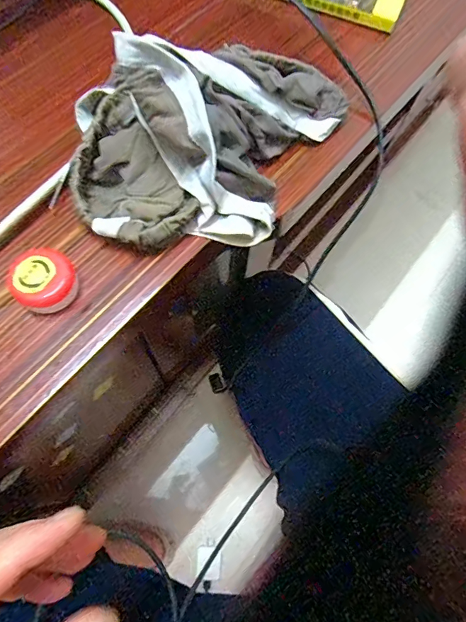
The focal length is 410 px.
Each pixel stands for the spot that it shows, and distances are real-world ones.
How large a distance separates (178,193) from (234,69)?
0.308ft

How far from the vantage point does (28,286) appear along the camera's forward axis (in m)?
0.258

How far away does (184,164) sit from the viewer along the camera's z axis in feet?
0.964

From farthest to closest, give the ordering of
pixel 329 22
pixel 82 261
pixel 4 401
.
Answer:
1. pixel 329 22
2. pixel 82 261
3. pixel 4 401

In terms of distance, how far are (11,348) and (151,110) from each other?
178mm

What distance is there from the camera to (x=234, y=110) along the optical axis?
285 mm

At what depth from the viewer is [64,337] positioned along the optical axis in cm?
27.1

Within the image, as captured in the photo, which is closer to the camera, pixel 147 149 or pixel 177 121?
pixel 177 121

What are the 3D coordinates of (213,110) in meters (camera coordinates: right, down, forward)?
(-0.013, -0.134, 0.274)

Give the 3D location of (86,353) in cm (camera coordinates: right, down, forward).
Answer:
(-9.5, 2.7, 26.8)

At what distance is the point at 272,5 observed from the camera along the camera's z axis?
42.3cm

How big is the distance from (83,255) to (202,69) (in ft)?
0.492

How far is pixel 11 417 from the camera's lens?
9.96 inches

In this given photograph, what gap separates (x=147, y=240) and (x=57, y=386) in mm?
111

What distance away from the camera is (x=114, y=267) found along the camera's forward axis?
295 millimetres

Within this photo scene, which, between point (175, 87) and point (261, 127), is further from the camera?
point (261, 127)

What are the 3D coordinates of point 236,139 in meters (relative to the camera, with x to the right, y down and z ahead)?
(0.002, -0.121, 0.291)

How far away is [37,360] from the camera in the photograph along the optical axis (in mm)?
264

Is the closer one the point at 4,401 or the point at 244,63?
the point at 4,401

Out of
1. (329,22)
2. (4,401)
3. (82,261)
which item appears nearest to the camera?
(4,401)

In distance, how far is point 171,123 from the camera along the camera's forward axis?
0.268 meters

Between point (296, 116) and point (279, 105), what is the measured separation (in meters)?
0.019
